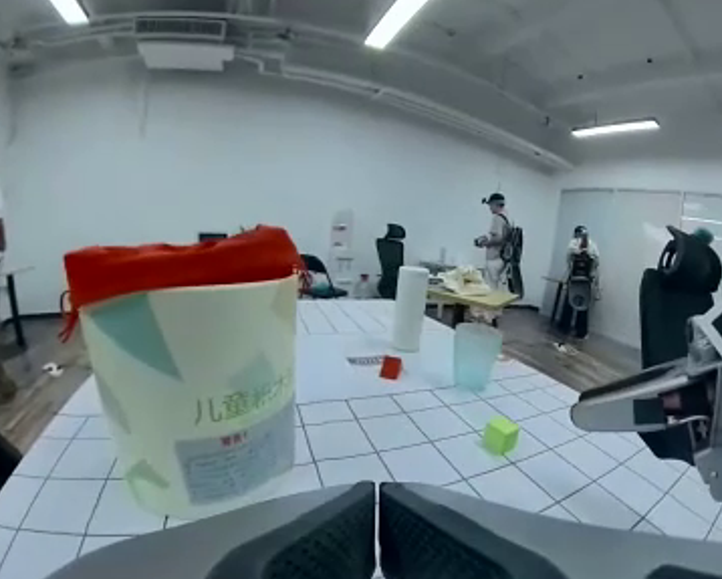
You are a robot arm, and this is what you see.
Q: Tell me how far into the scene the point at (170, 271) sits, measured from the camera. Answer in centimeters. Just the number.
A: 16.3
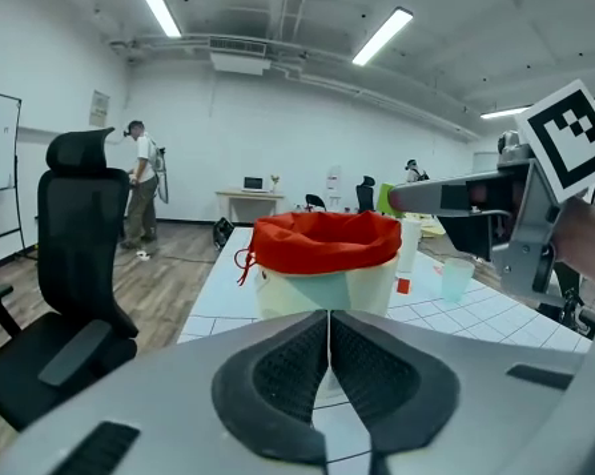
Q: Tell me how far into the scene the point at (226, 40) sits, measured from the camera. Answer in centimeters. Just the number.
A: 215.6
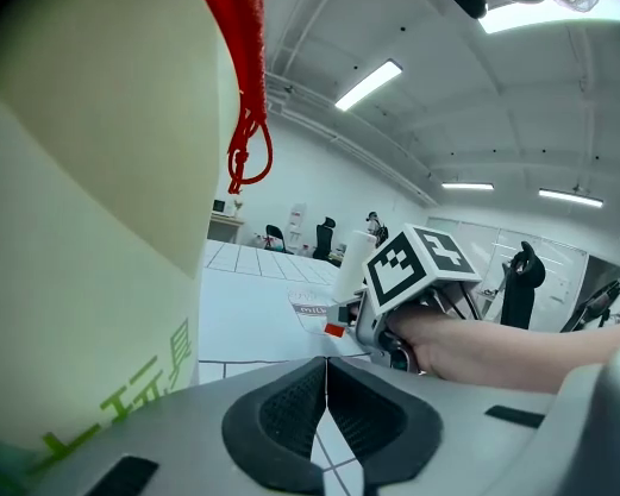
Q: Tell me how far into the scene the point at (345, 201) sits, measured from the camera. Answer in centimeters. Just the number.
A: 412.8
